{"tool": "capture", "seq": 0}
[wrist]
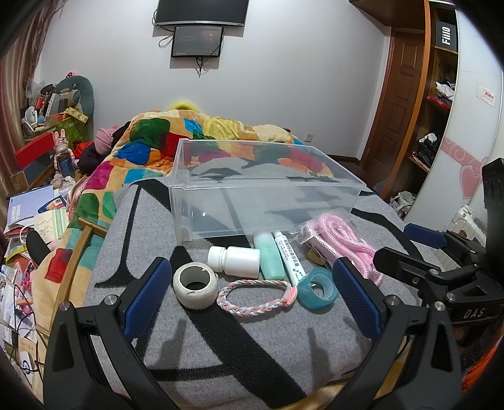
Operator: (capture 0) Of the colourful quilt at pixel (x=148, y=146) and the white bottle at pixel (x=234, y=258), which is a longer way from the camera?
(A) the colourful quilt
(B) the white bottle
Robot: A
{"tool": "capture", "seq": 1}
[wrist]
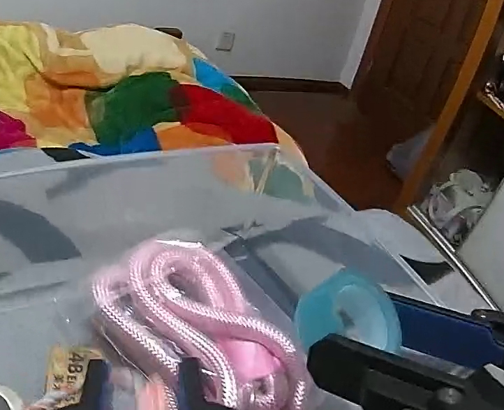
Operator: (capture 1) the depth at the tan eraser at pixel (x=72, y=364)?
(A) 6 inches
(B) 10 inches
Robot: A
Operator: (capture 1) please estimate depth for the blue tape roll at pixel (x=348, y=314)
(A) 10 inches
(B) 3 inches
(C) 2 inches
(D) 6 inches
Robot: D
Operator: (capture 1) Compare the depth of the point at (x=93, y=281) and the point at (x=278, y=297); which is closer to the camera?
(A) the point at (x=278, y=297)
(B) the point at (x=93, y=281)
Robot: B
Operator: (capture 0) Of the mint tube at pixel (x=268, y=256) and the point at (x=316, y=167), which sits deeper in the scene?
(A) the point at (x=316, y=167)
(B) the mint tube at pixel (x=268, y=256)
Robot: A
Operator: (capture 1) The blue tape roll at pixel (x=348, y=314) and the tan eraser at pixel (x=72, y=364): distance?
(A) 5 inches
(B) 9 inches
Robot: A
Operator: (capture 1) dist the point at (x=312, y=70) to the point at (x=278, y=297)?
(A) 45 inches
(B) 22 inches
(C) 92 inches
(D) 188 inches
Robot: C
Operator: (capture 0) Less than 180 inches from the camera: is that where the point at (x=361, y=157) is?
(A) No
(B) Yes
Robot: B
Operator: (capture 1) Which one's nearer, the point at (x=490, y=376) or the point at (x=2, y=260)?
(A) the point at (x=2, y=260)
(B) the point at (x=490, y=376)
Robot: B
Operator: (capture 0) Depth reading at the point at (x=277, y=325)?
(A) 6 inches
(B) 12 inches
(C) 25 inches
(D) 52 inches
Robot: A
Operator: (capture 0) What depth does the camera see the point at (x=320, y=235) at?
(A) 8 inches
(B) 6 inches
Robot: A
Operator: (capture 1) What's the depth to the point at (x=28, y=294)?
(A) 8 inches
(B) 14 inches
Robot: A
